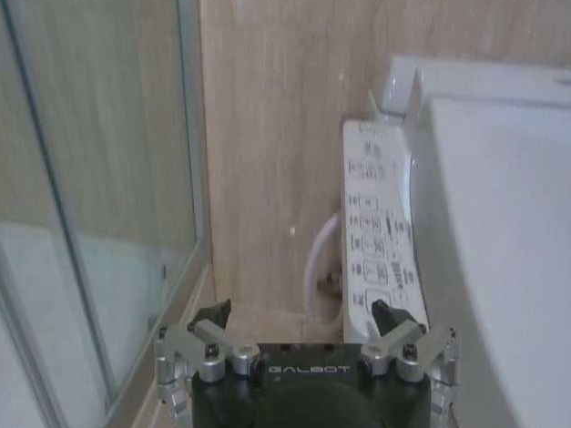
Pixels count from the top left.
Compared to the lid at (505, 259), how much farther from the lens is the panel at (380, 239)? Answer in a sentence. That's about 2.2 in.
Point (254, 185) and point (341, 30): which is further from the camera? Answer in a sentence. Point (254, 185) is deeper.
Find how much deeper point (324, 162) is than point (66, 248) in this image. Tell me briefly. About 10.7 in.
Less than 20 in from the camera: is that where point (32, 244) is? Yes
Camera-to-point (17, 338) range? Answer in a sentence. Its depth is about 13.6 in.
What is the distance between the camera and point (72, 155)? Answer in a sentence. That's 15.2 in.
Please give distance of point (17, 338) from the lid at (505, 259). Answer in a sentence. I'd say 19.7 in.
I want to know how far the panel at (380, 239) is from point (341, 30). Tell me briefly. Somewhere around 16.3 in.
